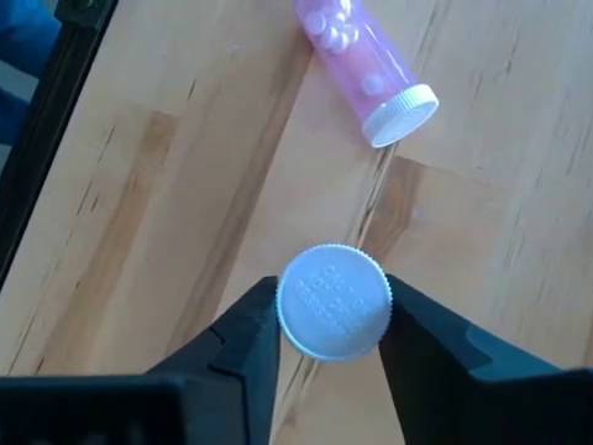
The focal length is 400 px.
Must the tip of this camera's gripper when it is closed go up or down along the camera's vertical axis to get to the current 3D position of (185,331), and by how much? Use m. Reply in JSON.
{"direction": "down", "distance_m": 0.025}

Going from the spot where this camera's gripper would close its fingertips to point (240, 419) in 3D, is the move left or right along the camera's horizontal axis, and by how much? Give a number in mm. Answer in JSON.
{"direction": "left", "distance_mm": 18}

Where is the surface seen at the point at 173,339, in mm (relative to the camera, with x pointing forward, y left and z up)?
(159, 49, -47)

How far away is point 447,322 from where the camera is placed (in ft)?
0.254

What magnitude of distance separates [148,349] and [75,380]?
136 millimetres

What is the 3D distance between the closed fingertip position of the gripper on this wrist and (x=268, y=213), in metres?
0.059

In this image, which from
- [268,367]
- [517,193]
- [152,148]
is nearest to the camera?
[268,367]

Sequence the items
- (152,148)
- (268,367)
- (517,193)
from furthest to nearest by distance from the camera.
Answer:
(152,148) → (517,193) → (268,367)

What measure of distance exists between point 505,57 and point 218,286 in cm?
14.3

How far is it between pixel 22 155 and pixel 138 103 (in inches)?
2.35

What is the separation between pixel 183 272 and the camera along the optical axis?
0.530 ft

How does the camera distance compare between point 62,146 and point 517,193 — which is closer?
point 517,193

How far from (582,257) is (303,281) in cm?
11.2

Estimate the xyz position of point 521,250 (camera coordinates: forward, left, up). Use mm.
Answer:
(145, -82, -10)

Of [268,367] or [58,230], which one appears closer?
[268,367]

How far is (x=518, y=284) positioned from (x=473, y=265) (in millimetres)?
17

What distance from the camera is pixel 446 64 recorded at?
156mm

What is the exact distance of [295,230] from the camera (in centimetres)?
15.7

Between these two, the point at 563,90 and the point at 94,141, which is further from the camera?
the point at 94,141

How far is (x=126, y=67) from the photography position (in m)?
0.176

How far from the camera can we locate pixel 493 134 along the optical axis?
151 millimetres

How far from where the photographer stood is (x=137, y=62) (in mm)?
175

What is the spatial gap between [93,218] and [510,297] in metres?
0.169

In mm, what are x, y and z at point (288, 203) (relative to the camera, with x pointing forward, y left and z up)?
(159, 3, 8)

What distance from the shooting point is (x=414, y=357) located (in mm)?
78

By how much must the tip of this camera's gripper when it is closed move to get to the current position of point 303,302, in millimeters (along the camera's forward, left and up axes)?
(-19, 8, 1)

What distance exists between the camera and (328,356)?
0.089 metres
